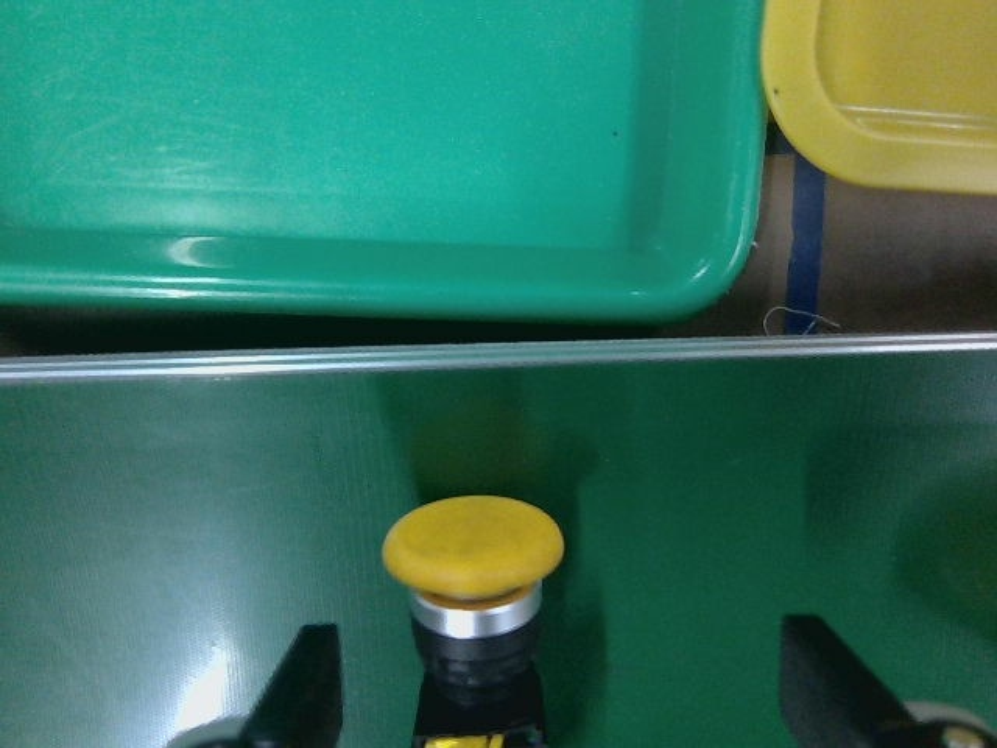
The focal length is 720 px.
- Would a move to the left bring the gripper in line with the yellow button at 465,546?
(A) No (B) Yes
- B
